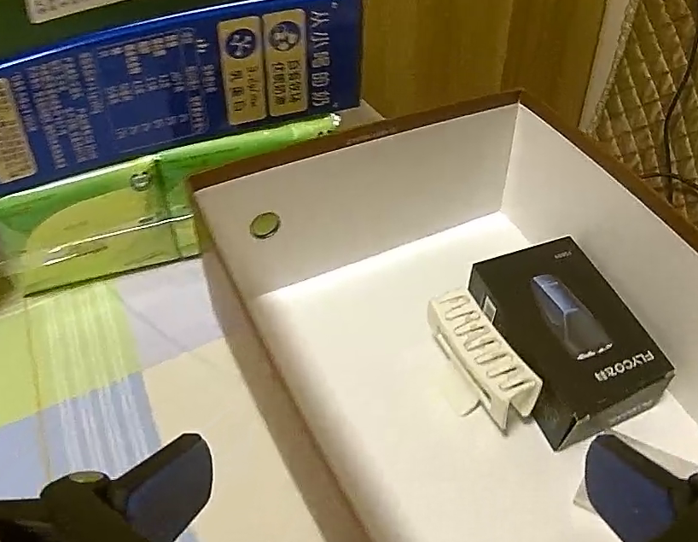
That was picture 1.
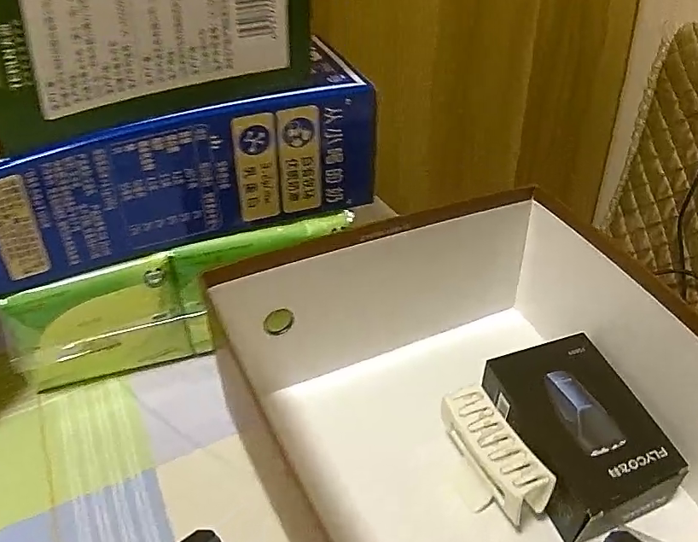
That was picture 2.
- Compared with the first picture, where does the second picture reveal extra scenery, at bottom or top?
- top
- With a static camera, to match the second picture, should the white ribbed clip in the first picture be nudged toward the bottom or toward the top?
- toward the bottom
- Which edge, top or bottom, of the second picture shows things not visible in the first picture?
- top
